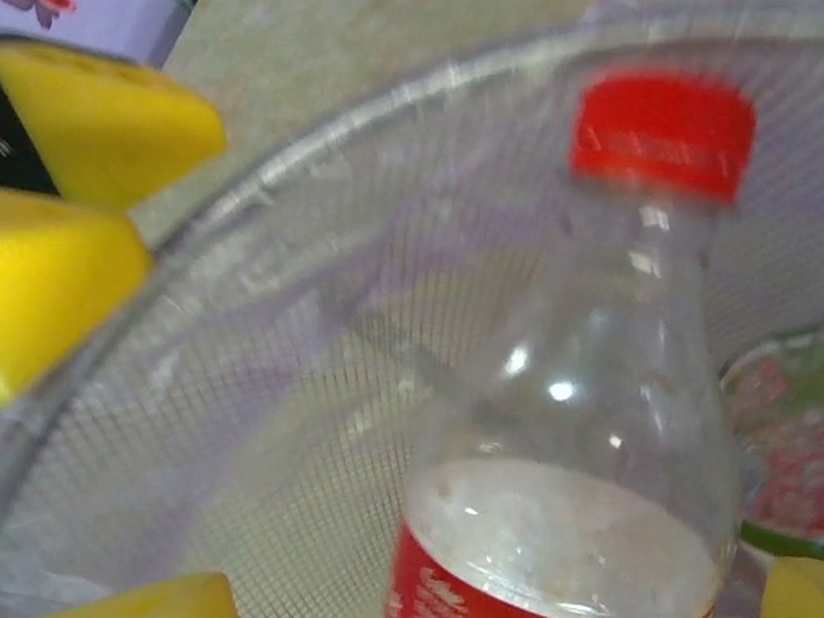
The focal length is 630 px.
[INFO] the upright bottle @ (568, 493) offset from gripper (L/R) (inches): 0.4 right
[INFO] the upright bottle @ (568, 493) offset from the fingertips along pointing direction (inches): 0.4
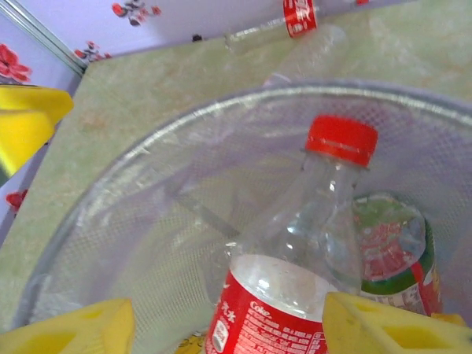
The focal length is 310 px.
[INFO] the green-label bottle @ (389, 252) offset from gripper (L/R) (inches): 3.6 right
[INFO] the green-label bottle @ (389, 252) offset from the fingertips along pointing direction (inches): 2.7
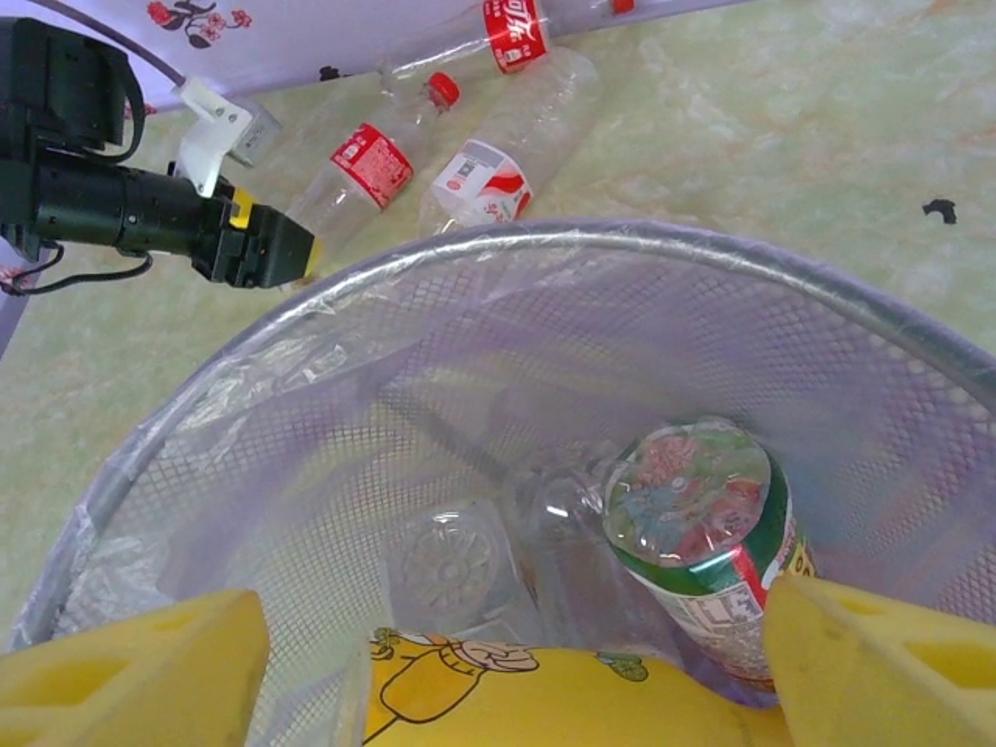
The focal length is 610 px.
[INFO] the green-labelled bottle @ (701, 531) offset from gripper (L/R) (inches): 2.4 right
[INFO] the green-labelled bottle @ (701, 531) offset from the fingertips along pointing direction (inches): 3.2
